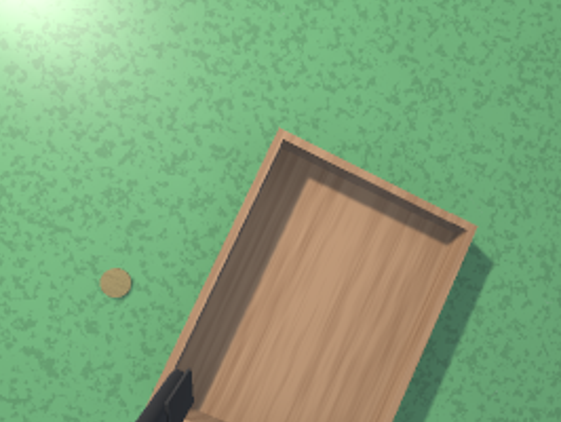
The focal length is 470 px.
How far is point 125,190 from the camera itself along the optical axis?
34.6cm

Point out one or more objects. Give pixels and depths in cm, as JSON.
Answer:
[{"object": "tray", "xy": [317, 315], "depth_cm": 33.7}, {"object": "coin", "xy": [114, 283], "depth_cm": 33.7}]

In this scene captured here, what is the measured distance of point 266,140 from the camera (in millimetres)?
353

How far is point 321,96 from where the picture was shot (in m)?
0.36

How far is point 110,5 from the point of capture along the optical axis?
360mm

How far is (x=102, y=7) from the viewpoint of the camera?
36.0 cm

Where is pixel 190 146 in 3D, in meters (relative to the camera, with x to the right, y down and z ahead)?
(-0.062, -0.044, 0.351)

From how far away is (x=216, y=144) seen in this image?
1.155 feet

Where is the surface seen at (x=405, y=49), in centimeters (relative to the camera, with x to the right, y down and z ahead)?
(9.6, -12.1, 36.4)

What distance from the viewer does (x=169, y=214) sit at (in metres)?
0.34

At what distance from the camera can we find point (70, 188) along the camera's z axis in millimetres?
345
